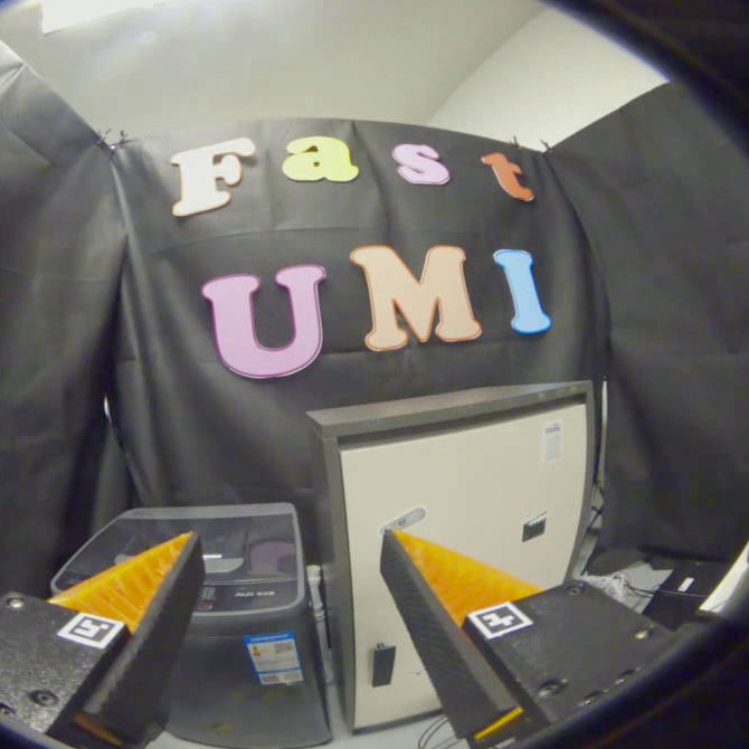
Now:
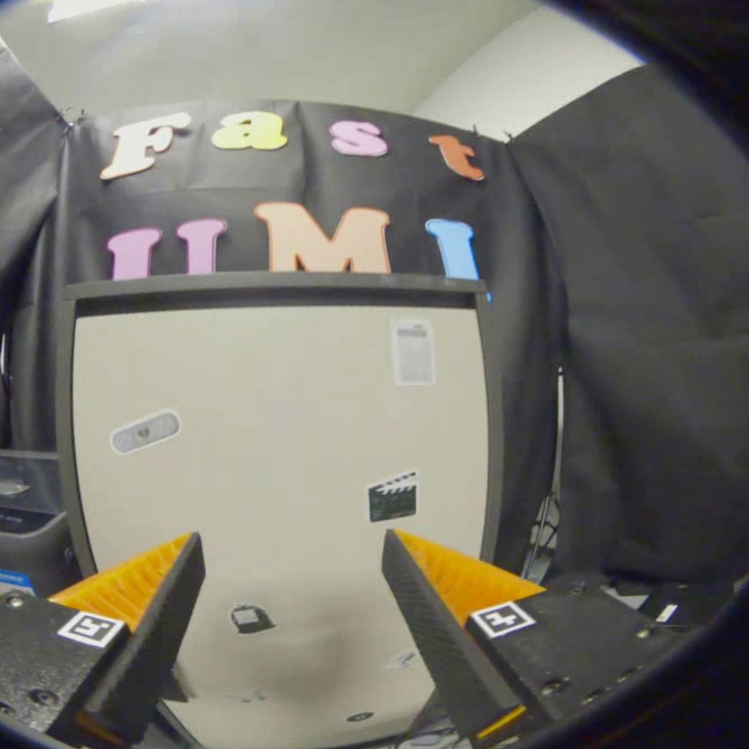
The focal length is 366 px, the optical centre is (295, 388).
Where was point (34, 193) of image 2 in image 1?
[104, 235]
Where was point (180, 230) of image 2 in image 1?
[279, 278]
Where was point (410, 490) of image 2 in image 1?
[543, 521]
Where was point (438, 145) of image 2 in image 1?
[491, 166]
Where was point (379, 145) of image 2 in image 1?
[441, 171]
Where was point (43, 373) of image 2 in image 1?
[160, 424]
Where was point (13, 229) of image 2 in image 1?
[97, 280]
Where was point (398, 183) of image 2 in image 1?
[465, 213]
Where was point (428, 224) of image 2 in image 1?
[496, 255]
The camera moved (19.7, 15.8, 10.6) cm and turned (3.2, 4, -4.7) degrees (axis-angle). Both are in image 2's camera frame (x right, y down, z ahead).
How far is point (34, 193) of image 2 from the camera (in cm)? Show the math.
Same point in image 1: (104, 235)
Lens distortion: too large to triangulate
Depth by eye ~ 66.9 cm
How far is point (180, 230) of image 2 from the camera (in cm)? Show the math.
Same point in image 1: (279, 278)
Lens distortion: too large to triangulate
Depth by eye ~ 76.9 cm
